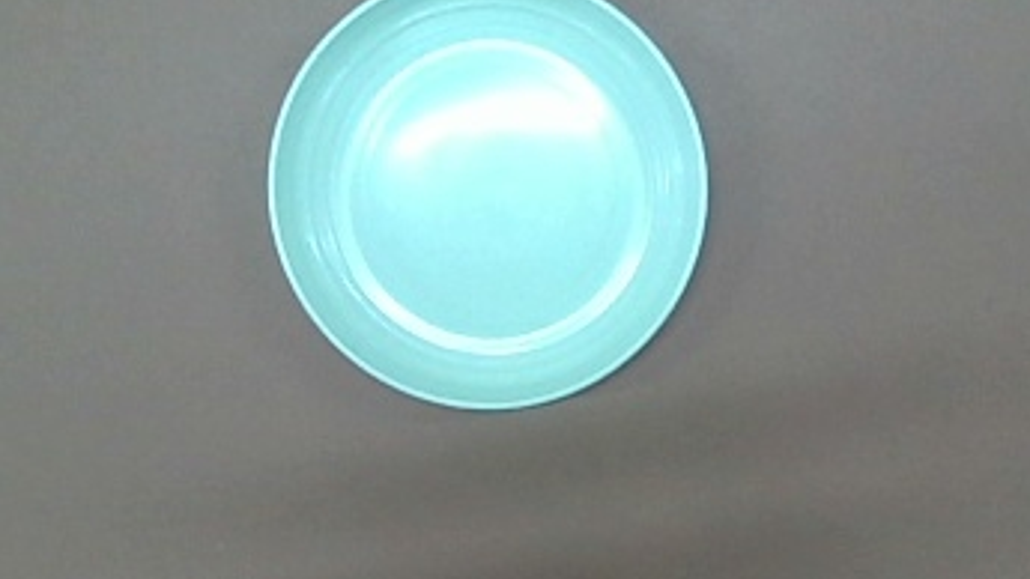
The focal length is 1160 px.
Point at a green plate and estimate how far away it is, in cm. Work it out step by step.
Pixel: (485, 159)
Edge pixels: (270, 188), (706, 188)
Size in pixels = 706 − 270 = 436 px
Real size ≈ 19.6 cm
Distance = focal length × real size / size in pixels = 1160 × 19.6 / 436 = 52.1 cm
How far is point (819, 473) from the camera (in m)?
0.566
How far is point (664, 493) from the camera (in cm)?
56.7
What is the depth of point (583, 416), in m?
0.562
